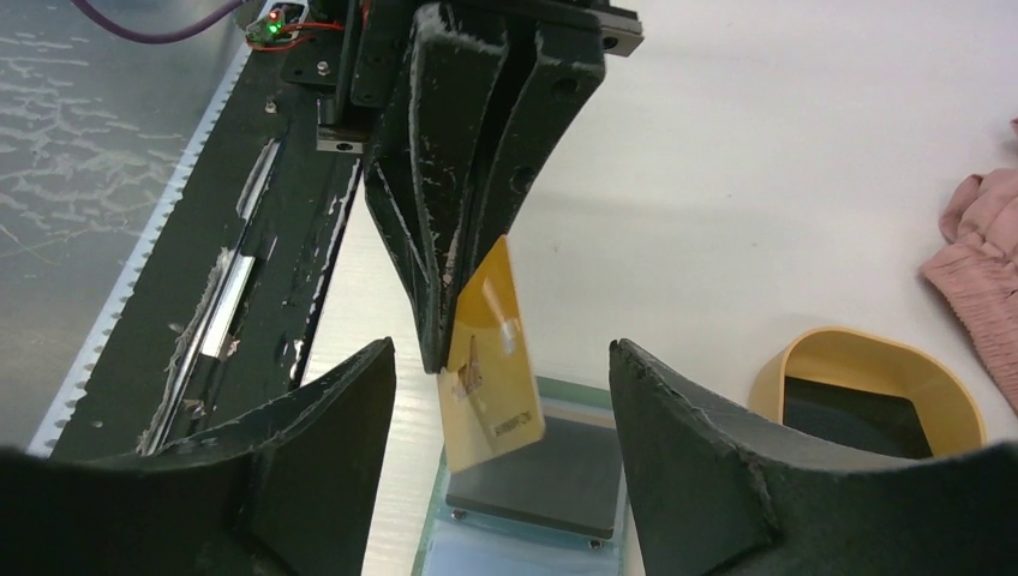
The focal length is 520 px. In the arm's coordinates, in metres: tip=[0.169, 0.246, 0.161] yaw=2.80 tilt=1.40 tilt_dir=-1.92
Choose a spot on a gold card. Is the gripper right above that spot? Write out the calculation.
Gold card: pixel (489, 401)
Where the gripper would land: (500, 348)
Gap right in the image ≈ -0.003 m
Gap up in the image ≈ -0.013 m
Image right, in the arm's axes = (cos(yaw), sin(yaw)) = (cos(2.80), sin(2.80)) = (-0.942, 0.335)
Image up, in the arm's axes = (-sin(yaw), cos(yaw)) = (-0.335, -0.942)
Move = gap right * image right + gap up * image up = -0.003 * (-0.942, 0.335) + (-0.013) * (-0.335, -0.942) = (0.007, 0.011) m
Target = tip + move = (0.169, 0.246) + (0.007, 0.011) = (0.176, 0.257) m
Distance to move = sqrt(0.007^2 + 0.011^2) = 0.013 m
Lined up (within 0.02 m)? 0.013 < 0.02, so yes
